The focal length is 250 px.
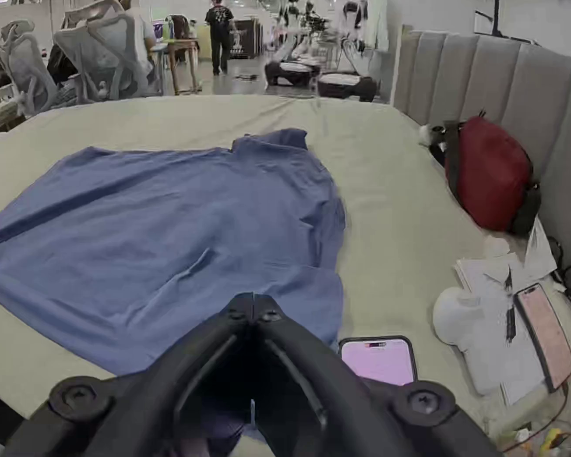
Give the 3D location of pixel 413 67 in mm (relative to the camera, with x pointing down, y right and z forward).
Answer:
(-572, 503, 727)

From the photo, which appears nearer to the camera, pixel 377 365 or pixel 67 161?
pixel 377 365

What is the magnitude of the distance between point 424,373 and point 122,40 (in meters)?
1.580

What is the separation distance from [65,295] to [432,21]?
348.1cm

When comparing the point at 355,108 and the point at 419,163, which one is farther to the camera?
the point at 355,108

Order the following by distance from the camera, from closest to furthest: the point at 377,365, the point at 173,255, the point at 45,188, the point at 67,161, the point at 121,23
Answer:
the point at 377,365 → the point at 173,255 → the point at 45,188 → the point at 67,161 → the point at 121,23

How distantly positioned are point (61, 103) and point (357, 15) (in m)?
2.945

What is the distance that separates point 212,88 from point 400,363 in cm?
404.4

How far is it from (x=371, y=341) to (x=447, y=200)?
1.136ft

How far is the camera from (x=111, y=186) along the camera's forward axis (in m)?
0.376

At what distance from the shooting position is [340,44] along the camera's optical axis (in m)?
2.309

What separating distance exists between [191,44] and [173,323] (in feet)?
7.878

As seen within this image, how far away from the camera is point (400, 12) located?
195.1cm

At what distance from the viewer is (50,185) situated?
14.51 inches

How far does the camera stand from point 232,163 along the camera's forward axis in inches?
18.17

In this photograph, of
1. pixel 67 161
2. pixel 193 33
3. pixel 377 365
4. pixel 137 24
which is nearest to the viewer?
pixel 377 365

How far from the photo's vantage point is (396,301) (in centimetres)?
27.4

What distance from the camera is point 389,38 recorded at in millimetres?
2476

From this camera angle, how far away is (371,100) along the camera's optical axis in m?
2.574

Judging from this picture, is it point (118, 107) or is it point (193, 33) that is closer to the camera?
point (118, 107)

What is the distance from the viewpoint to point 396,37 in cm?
221.3

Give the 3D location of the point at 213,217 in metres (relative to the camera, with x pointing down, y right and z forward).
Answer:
(-0.014, -0.105, 0.351)

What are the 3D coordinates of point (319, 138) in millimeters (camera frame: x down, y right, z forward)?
(-226, 91, 605)
